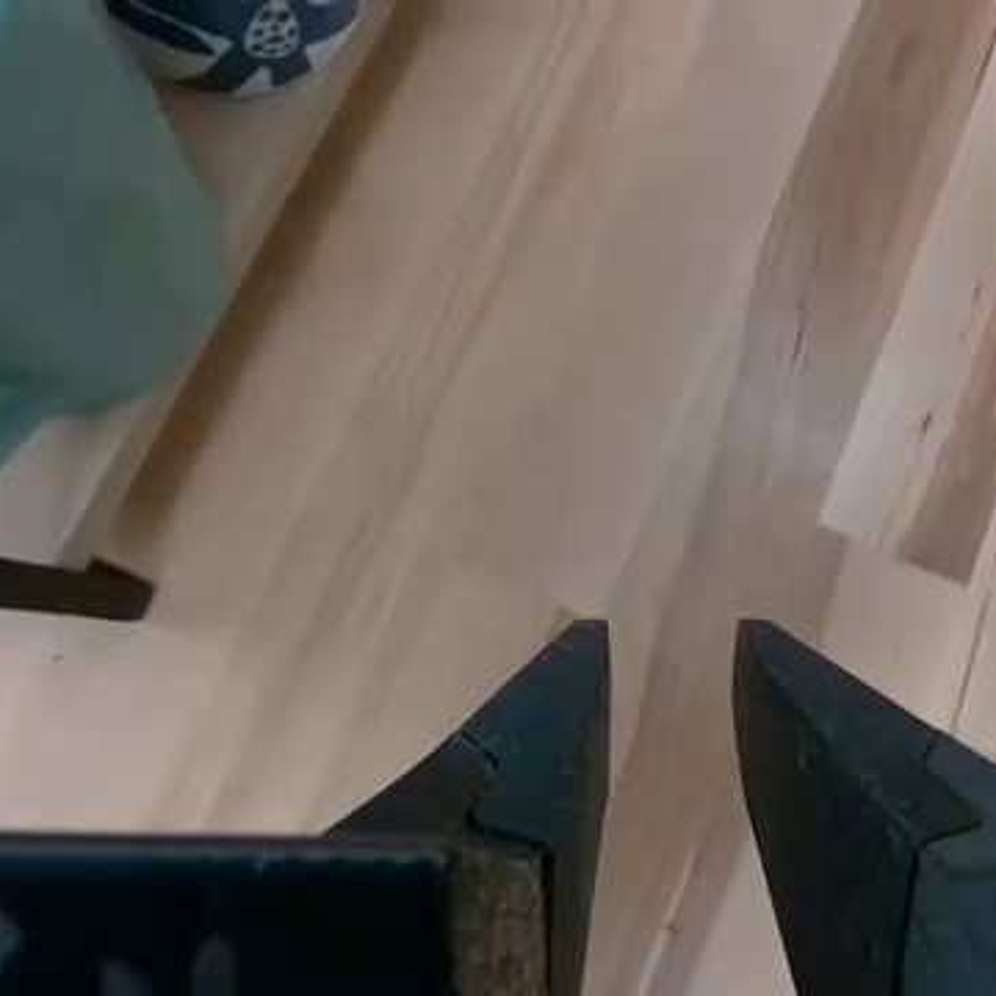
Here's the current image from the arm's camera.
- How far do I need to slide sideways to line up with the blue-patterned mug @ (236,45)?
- Best guess: 9.4 centimetres to the left.
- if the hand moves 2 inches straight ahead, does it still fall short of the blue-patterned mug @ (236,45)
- yes
